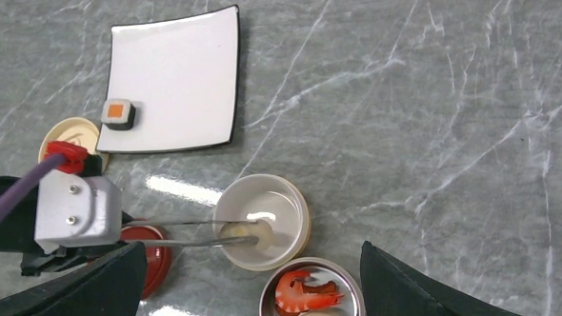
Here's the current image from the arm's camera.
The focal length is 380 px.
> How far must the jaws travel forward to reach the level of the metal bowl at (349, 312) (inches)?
The metal bowl at (349, 312) is 3.9 in ahead.
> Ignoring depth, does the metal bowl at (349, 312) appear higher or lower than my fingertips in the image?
The metal bowl at (349, 312) is lower in the image.
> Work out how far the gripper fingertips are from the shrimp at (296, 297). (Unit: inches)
It's 11.2 in.
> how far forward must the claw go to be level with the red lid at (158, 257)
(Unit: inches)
7.2 in in the pointing direction.
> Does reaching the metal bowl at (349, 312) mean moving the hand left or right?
That's right.
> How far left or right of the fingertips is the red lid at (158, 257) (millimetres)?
Should be 136 mm left.
